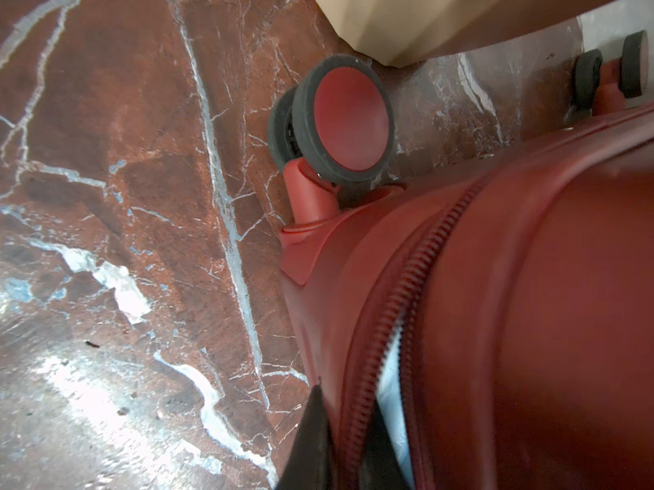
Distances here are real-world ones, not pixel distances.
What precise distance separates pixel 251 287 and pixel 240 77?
11.1 cm

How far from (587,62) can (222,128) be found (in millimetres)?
361

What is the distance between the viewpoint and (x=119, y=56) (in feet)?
0.435

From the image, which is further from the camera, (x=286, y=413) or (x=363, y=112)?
(x=286, y=413)

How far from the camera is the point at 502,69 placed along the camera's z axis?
23.5cm

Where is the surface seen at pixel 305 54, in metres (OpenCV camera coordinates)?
(-0.012, -0.107, 0.166)

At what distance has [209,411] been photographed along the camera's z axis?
17.0cm

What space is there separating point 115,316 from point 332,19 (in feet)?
0.629

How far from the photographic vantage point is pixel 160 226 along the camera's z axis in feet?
0.484

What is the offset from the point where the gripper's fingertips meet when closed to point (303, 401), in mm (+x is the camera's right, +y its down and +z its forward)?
(-22, 53, 100)

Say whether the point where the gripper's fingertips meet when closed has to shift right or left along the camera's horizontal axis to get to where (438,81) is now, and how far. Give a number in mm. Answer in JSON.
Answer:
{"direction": "right", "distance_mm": 81}

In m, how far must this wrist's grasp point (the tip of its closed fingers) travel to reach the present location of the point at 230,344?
0.099

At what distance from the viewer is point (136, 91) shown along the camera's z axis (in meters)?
0.137

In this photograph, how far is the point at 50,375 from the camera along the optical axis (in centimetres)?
13.8

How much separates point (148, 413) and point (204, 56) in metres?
0.181

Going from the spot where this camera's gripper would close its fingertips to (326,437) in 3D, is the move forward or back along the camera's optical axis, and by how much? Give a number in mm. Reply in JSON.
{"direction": "back", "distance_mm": 24}

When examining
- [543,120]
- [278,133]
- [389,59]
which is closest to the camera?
[278,133]

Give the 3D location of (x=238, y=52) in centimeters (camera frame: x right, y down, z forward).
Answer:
(-4.7, -9.8, 15.1)

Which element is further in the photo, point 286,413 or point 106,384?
point 286,413

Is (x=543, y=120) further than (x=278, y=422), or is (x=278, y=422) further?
(x=543, y=120)

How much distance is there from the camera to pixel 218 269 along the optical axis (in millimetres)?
162

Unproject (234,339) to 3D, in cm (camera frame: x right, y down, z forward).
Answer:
(-5.5, 5.4, 17.1)

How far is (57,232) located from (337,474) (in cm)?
15.2

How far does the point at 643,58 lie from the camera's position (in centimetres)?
23.8

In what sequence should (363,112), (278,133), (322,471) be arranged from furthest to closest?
(278,133), (363,112), (322,471)

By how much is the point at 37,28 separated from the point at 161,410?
0.176 metres

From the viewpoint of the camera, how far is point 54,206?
0.131 meters
